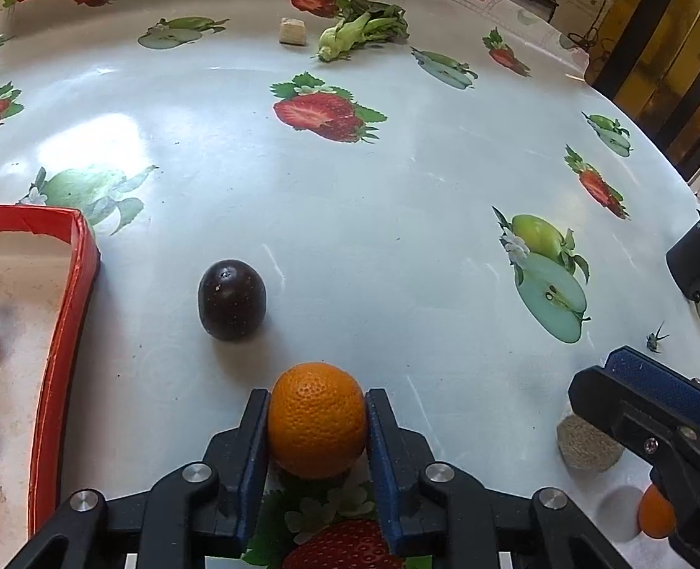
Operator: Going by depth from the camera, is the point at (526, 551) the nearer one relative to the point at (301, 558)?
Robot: Yes
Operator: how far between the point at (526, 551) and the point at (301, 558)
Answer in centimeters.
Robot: 7.4
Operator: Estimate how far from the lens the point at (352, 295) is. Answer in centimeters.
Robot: 16.1
